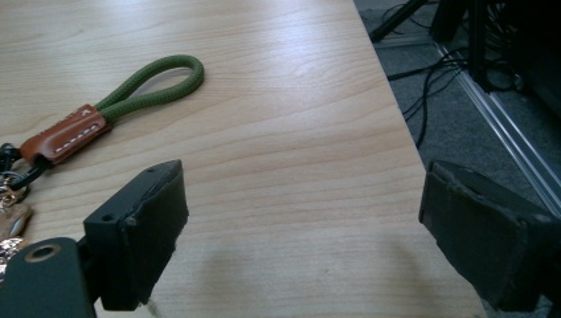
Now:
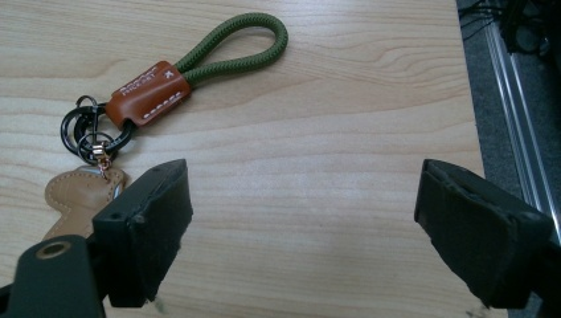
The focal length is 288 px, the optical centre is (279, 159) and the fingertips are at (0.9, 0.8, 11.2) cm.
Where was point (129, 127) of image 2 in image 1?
[40, 163]
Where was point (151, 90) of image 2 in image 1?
[67, 127]
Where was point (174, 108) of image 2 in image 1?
[90, 142]
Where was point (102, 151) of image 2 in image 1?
[7, 187]
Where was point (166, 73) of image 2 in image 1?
[83, 111]
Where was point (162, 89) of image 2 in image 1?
[77, 124]
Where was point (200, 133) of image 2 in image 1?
[116, 160]
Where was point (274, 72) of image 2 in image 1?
[193, 99]
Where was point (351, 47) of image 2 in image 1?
[265, 68]
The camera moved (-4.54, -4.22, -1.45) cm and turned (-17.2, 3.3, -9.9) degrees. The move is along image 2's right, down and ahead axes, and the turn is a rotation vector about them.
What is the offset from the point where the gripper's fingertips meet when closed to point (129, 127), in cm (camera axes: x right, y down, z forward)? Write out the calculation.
In image 1: (40, 163)
Lens distortion: small
Corrected for the turn = (40, 163) rotated by (17.2, -3.3, 9.9) degrees = (4, 23)
Shift in x = 4 - 129 = -125 px
Pixels from centre = 4 - 279 = -275 px
Depth = (focal length · move right - pixels from centre · move ahead) / shift = (288 · (-4.54) - (-275) · (-1.45)) / (-125) = (-1307.52 - 398.75) / (-125) = -1706.27 / (-125) = 13.7 cm
Right of the camera = (x - centre x) · depth / focal length = (129 - 279) · 13.7 / 288 = -7.1 cm
Down from the camera = (y - centre y) · depth / focal length = (127 - 159) · 13.7 / 288 = -1.5 cm
From the fingertips = (right, down, depth) - fingertips = (-7.1, -1.5, 13.7) - (0.9, 0.8, 11.2) = (-8.0, -2.3, 2.5) cm
Would the fingertips close on that exact spot? no
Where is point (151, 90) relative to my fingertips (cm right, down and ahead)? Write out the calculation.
In image 1: (67, 127)
Lens distortion: small
Corrected for the turn = (67, 127) rotated by (17.2, -3.3, 9.9) degrees = (33, -15)
Shift in x = 33 - 151 = -118 px
Pixels from centre = 33 - 279 = -246 px
Depth = (focal length · move right - pixels from centre · move ahead) / shift = (288 · (-4.54) - (-246) · (-1.45)) / (-118) = (-1307.52 - 356.7) / (-118) = -1664.22 / (-118) = 14.1 cm
Right of the camera = (x - centre x) · depth / focal length = (151 - 279) · 14.1 / 288 = -6.3 cm
Down from the camera = (y - centre y) · depth / focal length = (90 - 159) · 14.1 / 288 = -3.4 cm
From the fingertips = (right, down, depth) - fingertips = (-6.3, -3.4, 14.1) - (0.9, 0.8, 11.2) = (-7.2, -4.2, 2.9) cm
Would the fingertips close on that exact spot? no
